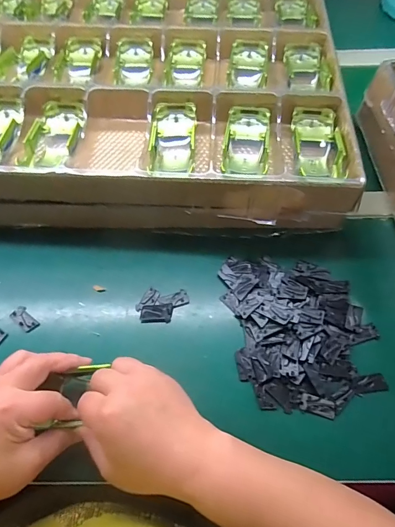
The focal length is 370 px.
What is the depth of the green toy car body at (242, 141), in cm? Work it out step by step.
Edges: (248, 107), (243, 174)
Real size ≈ 8.5 cm
Size in pixels = √((248 - 243)² + (174 - 107)²) = 67 px
Distance = focal length × real size / size in pixels = 370 × 8.5 / 67 = 46.9 cm
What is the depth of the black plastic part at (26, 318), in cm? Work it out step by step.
Edges: (14, 309), (33, 330)
Real size ≈ 3.3 cm
Size in pixels = √((33 - 14)² + (330 - 309)²) = 28 px
Distance = focal length × real size / size in pixels = 370 × 3.3 / 28 = 43.6 cm
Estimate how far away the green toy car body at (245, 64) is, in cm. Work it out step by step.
Edges: (247, 41), (247, 88)
Real size ≈ 6.9 cm
Size in pixels = 88 - 41 = 47 px
Distance = focal length × real size / size in pixels = 370 × 6.9 / 47 = 54.3 cm
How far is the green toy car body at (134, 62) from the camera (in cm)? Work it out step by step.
Edges: (133, 39), (133, 85)
Real size ≈ 6.9 cm
Size in pixels = 85 - 39 = 46 px
Distance = focal length × real size / size in pixels = 370 × 6.9 / 46 = 55.5 cm
